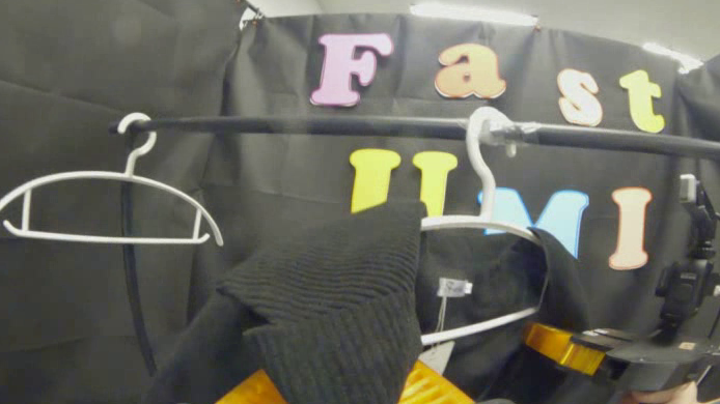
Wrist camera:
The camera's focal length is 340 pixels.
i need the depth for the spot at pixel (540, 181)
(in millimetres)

802mm

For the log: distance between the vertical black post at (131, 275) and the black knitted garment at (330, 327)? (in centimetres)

48.1cm

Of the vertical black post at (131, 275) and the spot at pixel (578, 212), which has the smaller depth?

the vertical black post at (131, 275)

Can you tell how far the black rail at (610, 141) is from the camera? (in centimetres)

21.4cm

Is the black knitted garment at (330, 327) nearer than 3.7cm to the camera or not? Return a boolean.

false

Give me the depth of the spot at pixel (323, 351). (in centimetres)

7.9cm

